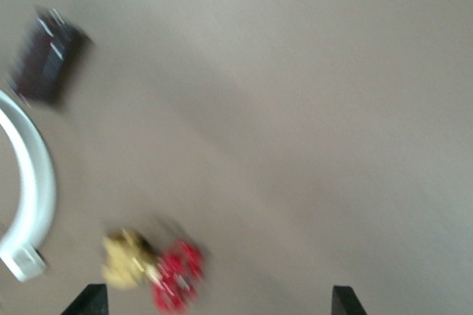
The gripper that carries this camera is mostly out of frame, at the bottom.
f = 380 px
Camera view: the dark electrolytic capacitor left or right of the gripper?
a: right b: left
b
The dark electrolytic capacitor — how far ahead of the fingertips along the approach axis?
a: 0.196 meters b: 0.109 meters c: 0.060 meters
b
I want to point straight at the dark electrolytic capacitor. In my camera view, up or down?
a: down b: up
b
